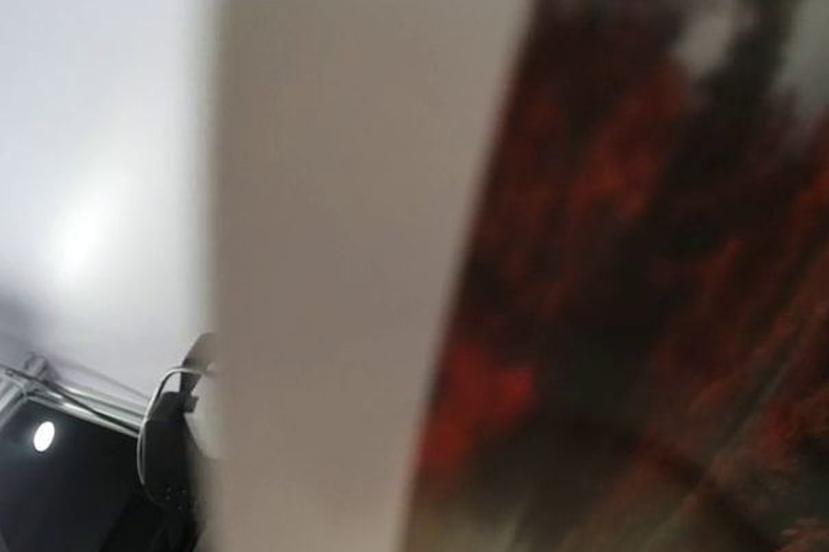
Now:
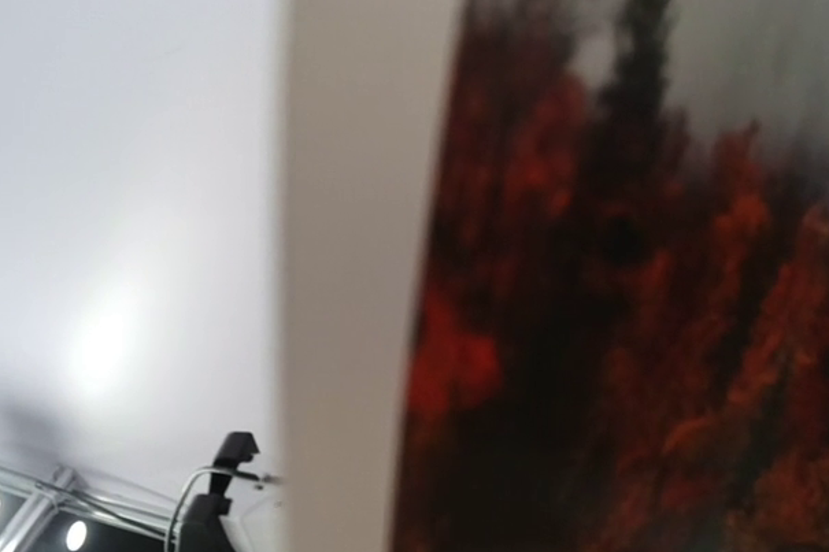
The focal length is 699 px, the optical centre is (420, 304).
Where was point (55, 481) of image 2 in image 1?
[26, 369]
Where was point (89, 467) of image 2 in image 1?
[61, 357]
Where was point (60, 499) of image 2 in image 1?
[30, 388]
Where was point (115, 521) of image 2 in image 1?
[87, 414]
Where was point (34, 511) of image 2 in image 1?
[3, 399]
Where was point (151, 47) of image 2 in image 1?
out of view
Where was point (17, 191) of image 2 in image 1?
[2, 66]
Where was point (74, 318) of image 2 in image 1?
[54, 202]
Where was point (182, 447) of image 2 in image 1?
[157, 341]
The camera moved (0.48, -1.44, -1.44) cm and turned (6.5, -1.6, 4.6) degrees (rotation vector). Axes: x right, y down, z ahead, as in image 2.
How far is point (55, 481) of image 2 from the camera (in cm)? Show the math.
Same point in image 1: (26, 369)
Lens distortion: too large to triangulate
Depth by eye ≈ 86.1 cm
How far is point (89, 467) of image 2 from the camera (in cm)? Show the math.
Same point in image 1: (61, 357)
Lens distortion: too large to triangulate
Depth by eye ≈ 87.4 cm
